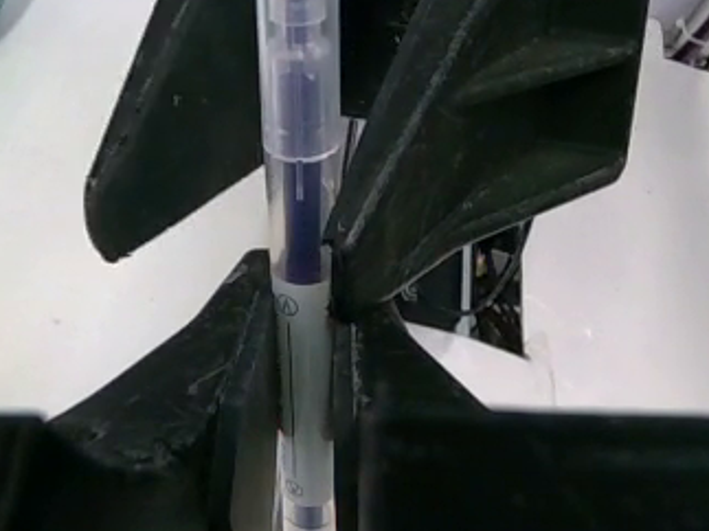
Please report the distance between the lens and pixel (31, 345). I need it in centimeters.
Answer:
46.3 centimeters
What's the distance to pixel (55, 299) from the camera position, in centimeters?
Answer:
48.1 centimeters
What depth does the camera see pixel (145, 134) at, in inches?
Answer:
5.0 inches
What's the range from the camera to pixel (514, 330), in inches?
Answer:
21.9 inches
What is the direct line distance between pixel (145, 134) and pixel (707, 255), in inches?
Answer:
23.3 inches
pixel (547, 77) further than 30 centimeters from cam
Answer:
no
